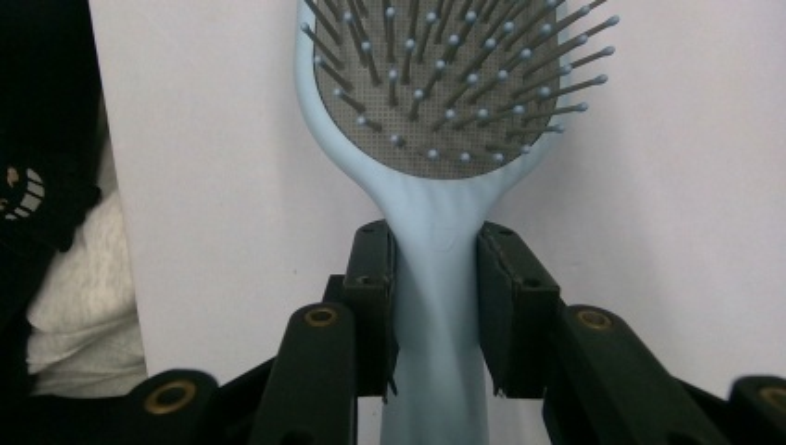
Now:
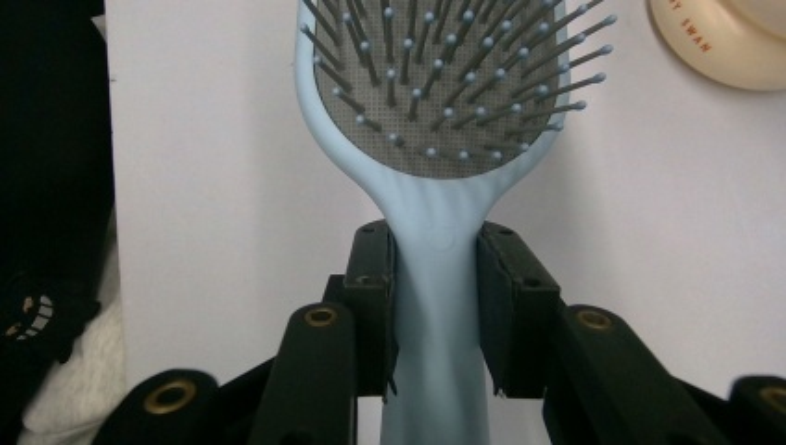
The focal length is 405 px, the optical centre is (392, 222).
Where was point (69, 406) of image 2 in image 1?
[77, 302]
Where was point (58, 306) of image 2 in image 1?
[50, 186]
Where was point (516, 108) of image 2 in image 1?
moved
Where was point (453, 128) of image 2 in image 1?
moved
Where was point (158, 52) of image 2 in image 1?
out of view
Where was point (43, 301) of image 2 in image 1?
[31, 176]
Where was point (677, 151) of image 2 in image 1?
out of view
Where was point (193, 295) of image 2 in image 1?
[200, 137]
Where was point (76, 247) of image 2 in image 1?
[64, 118]
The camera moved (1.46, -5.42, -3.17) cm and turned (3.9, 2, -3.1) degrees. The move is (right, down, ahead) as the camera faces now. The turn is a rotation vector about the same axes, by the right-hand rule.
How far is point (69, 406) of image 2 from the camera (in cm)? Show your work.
Match in image 1: (77, 302)
Lens distortion: small
With the camera's turn undone = (77, 302) rotated by (-3.9, -2, 3.1) degrees = (44, 315)
Disparity in y = 315 − 406 = -91 px
Pixels from centre = 315 − 222 = 93 px
Depth = (focal length × move down − pixels from centre × move ahead) / disparity = (405 × (-5.42) − 93 × (-3.17)) / (-91) = (-2195.1 − (-294.81)) / (-91) = -1900.29 / (-91) = 20.9 cm
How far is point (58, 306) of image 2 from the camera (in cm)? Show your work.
Match in image 1: (50, 186)
Lens distortion: small
With the camera's turn undone = (50, 186) rotated by (-3.9, -2, 3.1) degrees = (29, 194)
Disparity in y = 194 − 306 = -112 px
Pixels from centre = 194 − 222 = -28 px
Depth = (focal length × move down − pixels from centre × move ahead) / disparity = (405 × (-5.42) − (-28) × (-3.17)) / (-112) = (-2195.1 − 88.76) / (-112) = -2283.86 / (-112) = 20.4 cm
